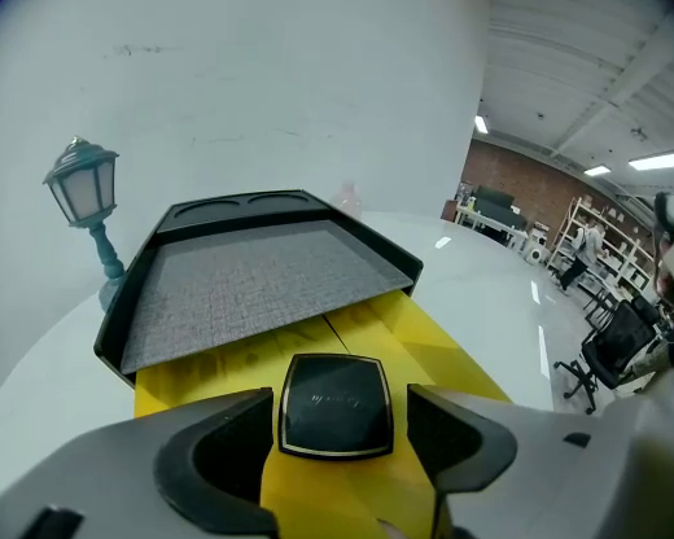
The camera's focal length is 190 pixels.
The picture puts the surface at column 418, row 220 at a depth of 54.6 centimeters.
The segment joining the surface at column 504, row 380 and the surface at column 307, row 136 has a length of 51.8 centimeters.
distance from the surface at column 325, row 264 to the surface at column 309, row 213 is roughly 10.0 centimeters
